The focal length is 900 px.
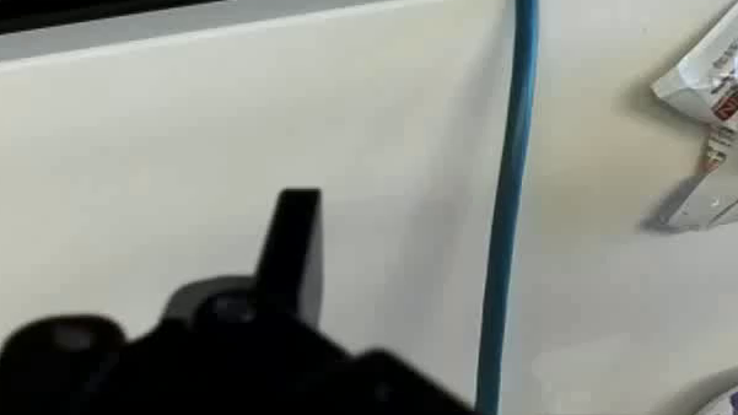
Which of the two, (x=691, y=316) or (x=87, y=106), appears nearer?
(x=87, y=106)

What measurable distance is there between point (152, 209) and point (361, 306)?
95mm

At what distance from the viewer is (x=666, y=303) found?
411mm

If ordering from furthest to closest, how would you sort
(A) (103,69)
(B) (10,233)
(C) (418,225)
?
(C) (418,225) > (B) (10,233) > (A) (103,69)

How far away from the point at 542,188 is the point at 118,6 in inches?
7.52

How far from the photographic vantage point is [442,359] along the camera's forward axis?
40.0 centimetres

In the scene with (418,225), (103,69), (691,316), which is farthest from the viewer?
(691,316)

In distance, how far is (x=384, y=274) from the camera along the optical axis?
37.5 centimetres

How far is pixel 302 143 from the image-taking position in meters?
0.343

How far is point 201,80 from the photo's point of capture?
32.5 centimetres

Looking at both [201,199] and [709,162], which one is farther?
[709,162]

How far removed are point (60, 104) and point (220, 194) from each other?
0.218ft

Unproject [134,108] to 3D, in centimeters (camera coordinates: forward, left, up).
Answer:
(32.5, 8.4, 3.6)

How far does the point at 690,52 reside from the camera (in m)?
0.348

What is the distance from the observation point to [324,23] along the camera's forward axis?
325 millimetres

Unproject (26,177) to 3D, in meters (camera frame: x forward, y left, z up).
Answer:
(0.328, 0.124, 0.011)

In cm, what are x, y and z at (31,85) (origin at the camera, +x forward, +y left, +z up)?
(31.4, 11.8, 4.3)

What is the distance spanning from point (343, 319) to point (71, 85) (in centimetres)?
14.5

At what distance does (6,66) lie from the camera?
1.016ft

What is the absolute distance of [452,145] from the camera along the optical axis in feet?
1.163

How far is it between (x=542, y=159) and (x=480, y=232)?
0.131 feet

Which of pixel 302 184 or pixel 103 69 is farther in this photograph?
pixel 302 184

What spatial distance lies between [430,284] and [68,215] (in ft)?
0.482
